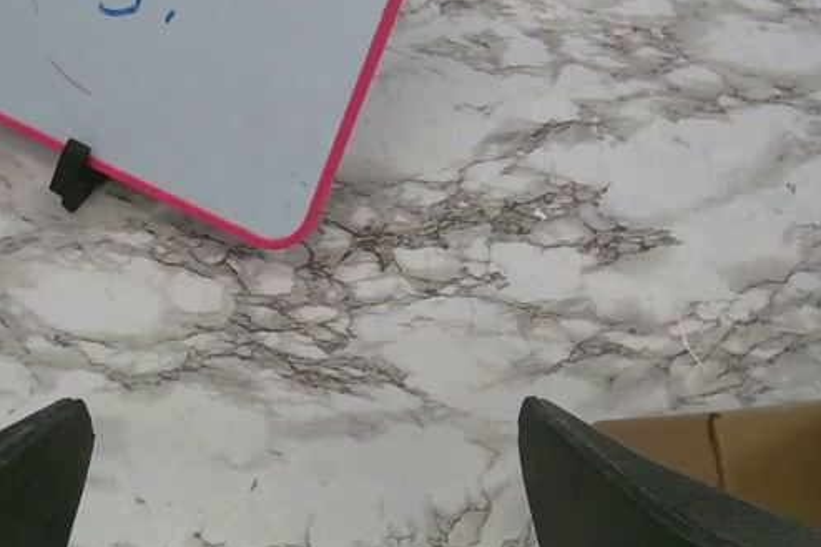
Q1. Check the distance from my fingertips to the box at (790, 456). Measure in meters.
A1. 0.242

